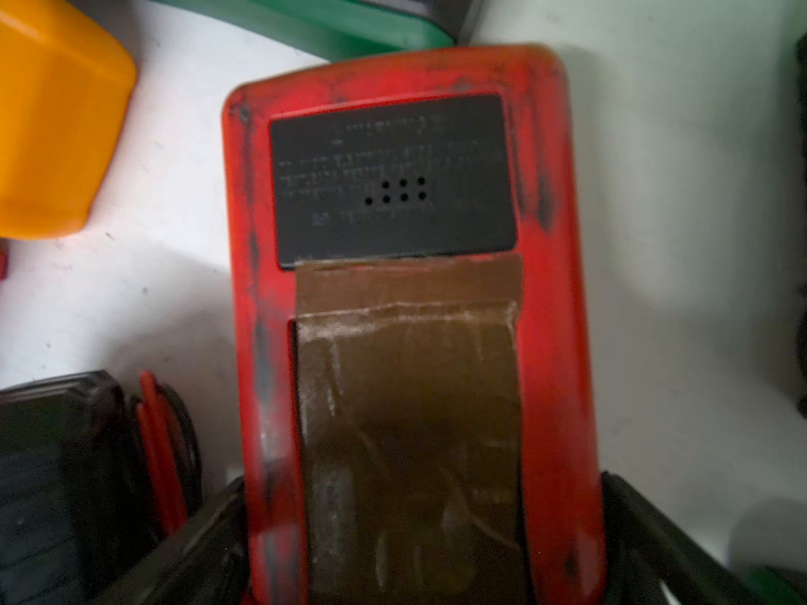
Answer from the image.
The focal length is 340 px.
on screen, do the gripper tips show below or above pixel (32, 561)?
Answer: Above.
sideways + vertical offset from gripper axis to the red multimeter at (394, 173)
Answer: Left 0.7 cm and up 7.8 cm.
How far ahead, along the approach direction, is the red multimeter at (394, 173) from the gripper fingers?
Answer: 1.5 cm.
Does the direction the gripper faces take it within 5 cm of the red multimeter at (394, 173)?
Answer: No.
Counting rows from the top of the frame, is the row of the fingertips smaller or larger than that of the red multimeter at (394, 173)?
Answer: Larger.
